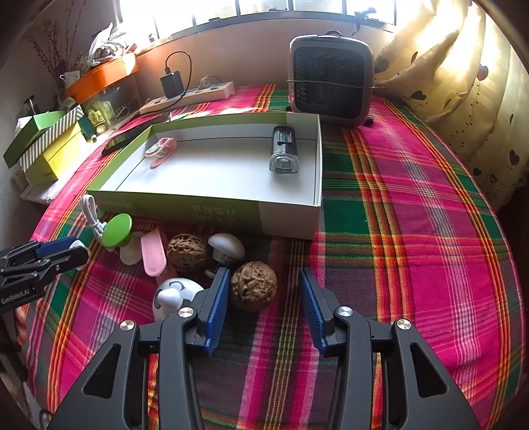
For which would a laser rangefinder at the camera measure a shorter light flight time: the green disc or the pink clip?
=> the green disc
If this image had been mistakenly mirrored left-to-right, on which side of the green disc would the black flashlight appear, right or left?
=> left
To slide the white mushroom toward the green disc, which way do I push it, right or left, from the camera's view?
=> left
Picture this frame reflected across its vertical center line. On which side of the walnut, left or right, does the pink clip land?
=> right
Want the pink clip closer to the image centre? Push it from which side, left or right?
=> left
